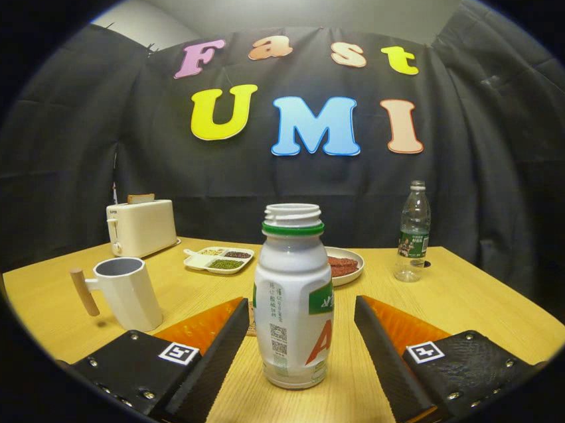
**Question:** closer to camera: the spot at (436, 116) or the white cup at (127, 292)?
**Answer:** the white cup at (127, 292)

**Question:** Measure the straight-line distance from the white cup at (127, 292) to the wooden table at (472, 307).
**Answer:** 50.1cm

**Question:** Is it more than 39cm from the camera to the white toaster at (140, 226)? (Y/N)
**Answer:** Y

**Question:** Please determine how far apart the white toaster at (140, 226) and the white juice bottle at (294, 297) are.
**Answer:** 61.5cm

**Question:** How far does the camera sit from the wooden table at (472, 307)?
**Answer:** 21.4cm

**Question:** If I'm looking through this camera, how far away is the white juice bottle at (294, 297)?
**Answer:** 11.1cm

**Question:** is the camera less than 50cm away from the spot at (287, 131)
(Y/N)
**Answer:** N

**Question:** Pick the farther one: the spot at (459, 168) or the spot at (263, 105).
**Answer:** the spot at (263, 105)

